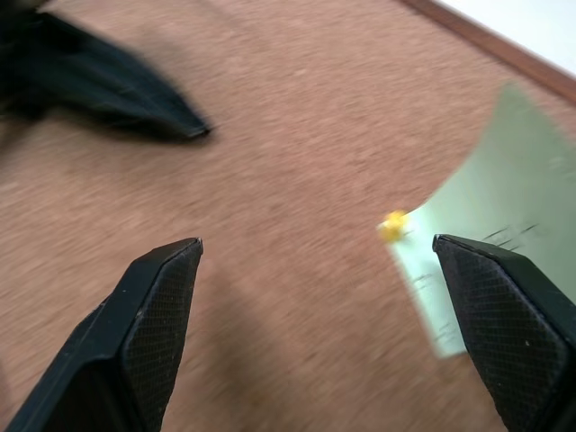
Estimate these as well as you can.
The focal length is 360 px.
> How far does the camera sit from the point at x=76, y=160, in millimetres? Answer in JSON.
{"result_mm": 147}
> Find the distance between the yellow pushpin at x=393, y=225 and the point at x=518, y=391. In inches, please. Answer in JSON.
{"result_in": 2.6}
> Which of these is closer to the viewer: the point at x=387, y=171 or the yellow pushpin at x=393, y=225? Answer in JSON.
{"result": "yellow pushpin at x=393, y=225"}
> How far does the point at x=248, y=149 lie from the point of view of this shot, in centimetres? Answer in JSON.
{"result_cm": 15.3}
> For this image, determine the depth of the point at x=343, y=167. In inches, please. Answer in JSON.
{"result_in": 5.9}
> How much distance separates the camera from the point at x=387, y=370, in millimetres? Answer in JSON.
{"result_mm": 107}
